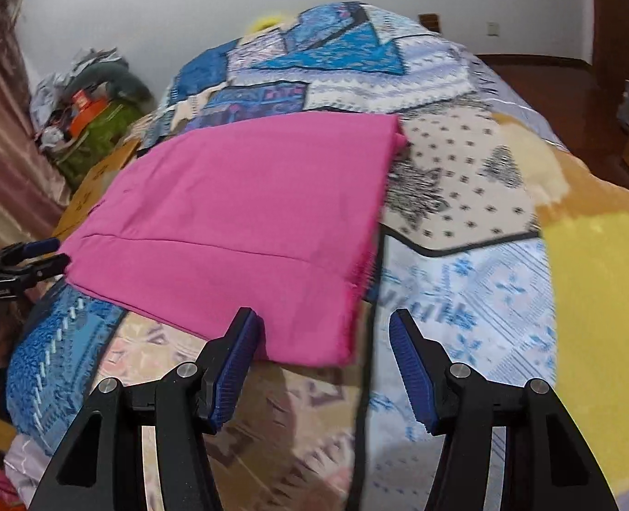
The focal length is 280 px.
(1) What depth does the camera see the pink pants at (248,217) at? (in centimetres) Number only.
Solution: 16.6
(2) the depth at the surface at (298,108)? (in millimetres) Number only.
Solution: 339
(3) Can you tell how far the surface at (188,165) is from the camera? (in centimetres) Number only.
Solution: 21.4
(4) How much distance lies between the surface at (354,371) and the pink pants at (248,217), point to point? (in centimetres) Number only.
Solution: 10.5
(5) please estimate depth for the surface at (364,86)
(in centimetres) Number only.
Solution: 34.4
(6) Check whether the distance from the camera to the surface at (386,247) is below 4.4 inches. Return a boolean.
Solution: false
